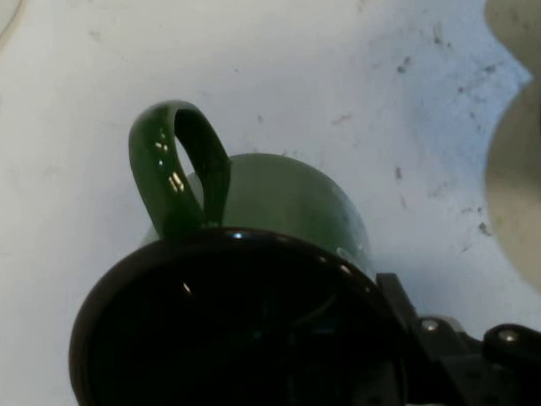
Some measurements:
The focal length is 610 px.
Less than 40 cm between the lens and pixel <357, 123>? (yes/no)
yes
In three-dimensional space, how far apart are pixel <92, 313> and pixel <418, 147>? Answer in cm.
about 14.2 cm
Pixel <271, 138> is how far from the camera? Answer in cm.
about 25.2 cm
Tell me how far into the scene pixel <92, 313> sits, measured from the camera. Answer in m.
about 0.140 m
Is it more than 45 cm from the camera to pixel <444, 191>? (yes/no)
no
